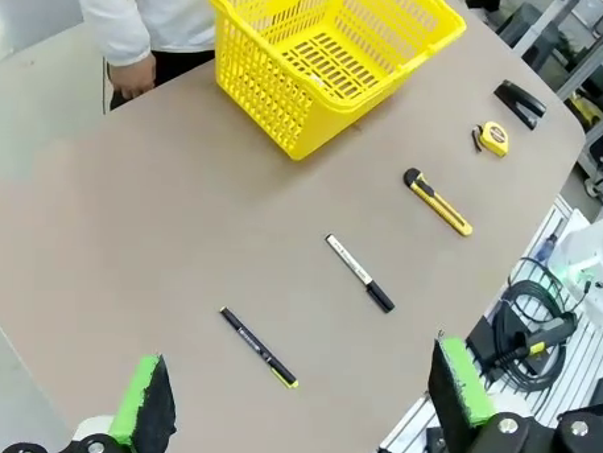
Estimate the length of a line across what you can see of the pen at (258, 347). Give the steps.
Real size: about 13.4 cm
Edges: (221, 309), (295, 386)
Size in pixels = sqrt((295 - 221)^2 + (386 - 309)^2) = 107 px
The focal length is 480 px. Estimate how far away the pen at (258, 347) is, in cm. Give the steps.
Distance from the camera = focal length * real size / size in pixels = 480 * 13.4 / 107 = 60.1 cm
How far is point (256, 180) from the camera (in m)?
0.683
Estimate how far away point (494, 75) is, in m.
0.950
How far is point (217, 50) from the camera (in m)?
0.650
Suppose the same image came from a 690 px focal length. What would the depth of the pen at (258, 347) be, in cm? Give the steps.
Distance from the camera = focal length * real size / size in pixels = 690 * 13.4 / 107 = 86.4 cm
